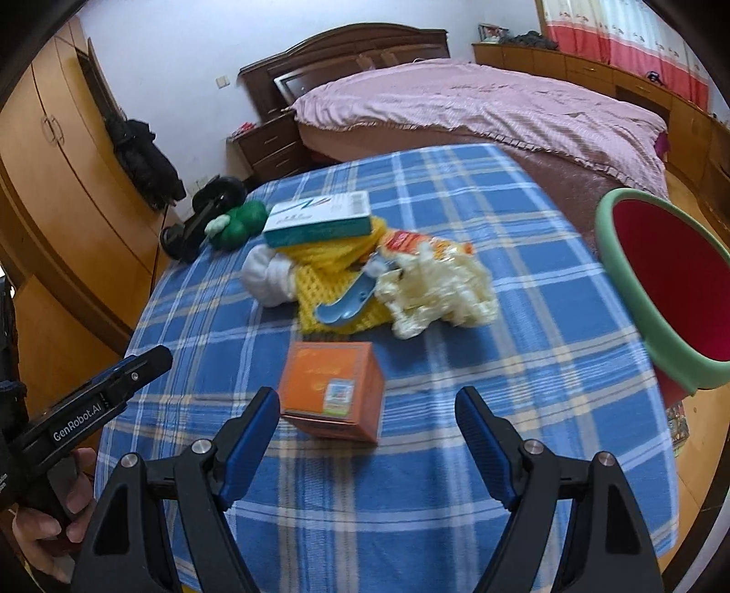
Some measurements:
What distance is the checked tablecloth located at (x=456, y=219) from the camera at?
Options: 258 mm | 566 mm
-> 258 mm
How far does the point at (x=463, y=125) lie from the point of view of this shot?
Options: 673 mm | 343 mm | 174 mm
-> 673 mm
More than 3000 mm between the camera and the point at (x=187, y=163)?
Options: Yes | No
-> No
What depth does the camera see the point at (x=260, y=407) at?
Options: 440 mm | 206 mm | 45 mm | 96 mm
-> 96 mm
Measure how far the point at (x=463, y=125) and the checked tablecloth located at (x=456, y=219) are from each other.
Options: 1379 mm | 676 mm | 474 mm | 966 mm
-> 676 mm
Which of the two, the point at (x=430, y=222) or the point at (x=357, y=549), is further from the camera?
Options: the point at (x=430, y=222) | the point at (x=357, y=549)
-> the point at (x=430, y=222)
